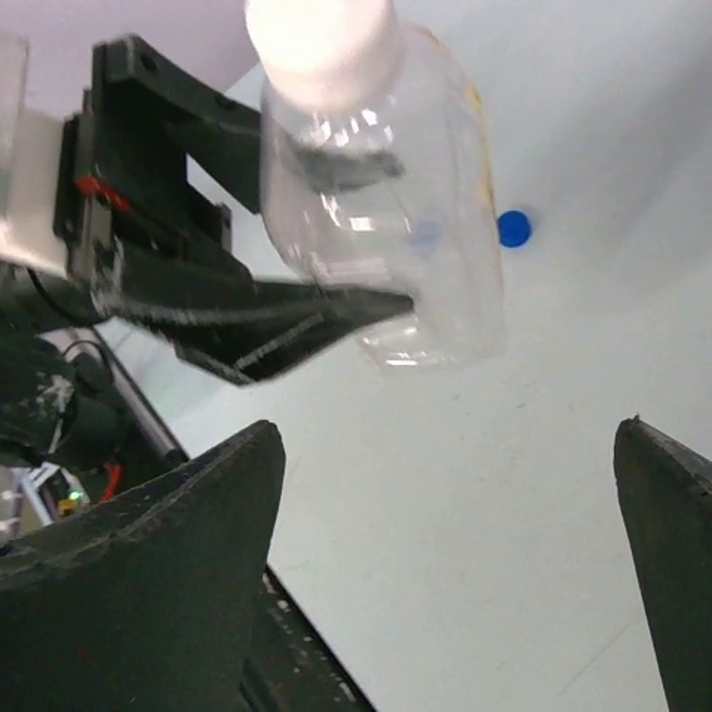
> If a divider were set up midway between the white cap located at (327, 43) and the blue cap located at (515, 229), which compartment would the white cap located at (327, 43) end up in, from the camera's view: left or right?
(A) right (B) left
(B) left
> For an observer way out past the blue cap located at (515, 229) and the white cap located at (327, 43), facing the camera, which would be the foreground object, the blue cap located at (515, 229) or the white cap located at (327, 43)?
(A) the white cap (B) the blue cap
(B) the blue cap
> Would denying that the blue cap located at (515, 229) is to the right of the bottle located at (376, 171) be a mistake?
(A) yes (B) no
(A) yes
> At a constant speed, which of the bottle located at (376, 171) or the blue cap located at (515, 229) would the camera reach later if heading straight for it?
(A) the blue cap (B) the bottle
(A) the blue cap
